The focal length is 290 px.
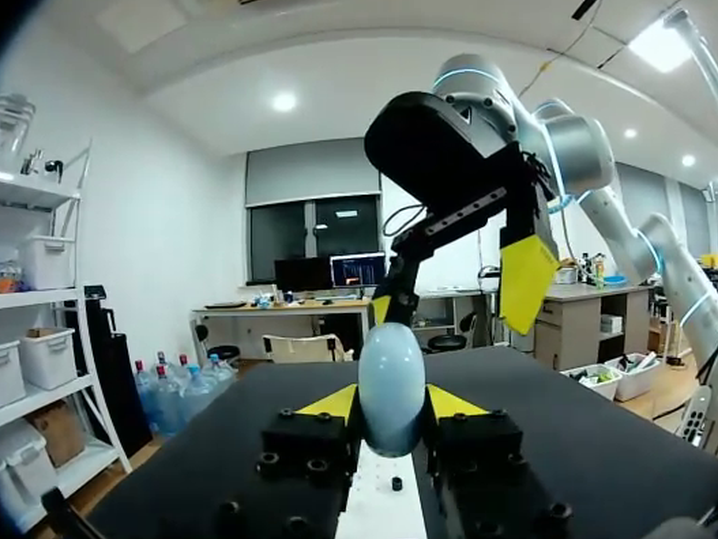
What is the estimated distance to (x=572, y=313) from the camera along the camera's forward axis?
1.423m

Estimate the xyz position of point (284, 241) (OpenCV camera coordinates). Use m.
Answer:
(-0.851, -0.317, 3.169)

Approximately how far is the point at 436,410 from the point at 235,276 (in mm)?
3316

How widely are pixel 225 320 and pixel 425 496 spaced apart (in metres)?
3.124

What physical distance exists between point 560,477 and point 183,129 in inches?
126.02

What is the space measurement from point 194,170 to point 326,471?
3.107 meters

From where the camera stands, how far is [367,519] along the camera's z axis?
0.596ft

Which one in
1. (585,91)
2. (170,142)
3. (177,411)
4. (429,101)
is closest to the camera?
(429,101)

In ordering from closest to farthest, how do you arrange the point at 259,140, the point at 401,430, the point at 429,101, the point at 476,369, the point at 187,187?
the point at 401,430 → the point at 429,101 → the point at 476,369 → the point at 187,187 → the point at 259,140

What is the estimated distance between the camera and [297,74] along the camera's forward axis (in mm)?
1739

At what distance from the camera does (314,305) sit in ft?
7.476

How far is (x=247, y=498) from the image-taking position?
5.2cm

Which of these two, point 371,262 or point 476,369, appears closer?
point 476,369

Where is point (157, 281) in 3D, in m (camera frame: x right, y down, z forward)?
(-1.669, 0.077, 1.936)

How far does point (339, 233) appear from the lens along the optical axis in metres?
3.127

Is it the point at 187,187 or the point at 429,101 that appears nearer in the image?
the point at 429,101

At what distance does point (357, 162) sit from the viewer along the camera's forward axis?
10.005ft

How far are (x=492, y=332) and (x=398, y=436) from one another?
2697mm

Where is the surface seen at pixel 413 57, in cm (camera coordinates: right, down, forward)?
(33.5, -150.4, 159.7)

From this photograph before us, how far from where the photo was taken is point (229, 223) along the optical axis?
10.194ft

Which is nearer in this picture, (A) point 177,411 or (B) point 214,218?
(A) point 177,411

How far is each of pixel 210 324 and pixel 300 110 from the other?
7.722 feet

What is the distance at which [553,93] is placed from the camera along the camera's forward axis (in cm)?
167.5
